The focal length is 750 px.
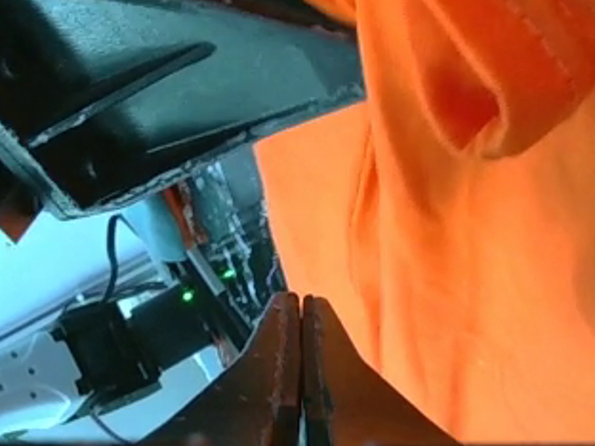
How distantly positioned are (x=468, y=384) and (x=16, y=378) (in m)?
0.452

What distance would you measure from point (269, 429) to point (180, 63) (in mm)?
99

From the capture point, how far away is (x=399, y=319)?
19.5 centimetres

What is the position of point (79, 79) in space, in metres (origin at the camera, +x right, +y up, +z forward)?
(-0.049, 0.033, 0.168)

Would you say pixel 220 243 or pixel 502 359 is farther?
pixel 220 243

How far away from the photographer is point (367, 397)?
90mm

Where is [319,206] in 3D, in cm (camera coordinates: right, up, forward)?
(0.7, 0.5, 24.2)

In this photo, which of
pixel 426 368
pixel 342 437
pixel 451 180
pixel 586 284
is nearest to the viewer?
pixel 342 437

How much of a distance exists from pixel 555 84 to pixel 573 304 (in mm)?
52

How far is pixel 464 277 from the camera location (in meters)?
0.171

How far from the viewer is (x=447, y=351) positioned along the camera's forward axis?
0.191m

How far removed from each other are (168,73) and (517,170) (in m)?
0.076

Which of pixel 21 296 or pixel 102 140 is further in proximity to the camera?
pixel 21 296

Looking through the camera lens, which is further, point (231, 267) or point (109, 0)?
point (231, 267)

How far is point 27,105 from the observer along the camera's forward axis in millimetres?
168

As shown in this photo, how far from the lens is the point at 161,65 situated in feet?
0.525

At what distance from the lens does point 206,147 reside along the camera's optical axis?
0.563 feet

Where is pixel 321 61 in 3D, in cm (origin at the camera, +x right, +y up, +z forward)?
(0.5, 3.3, 15.1)

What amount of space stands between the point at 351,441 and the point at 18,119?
0.399 feet

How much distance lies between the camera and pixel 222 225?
482 mm

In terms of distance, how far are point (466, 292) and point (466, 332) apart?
0.045ft

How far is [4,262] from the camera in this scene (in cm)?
90.4

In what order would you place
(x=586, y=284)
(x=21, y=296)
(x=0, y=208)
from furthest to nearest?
1. (x=21, y=296)
2. (x=0, y=208)
3. (x=586, y=284)
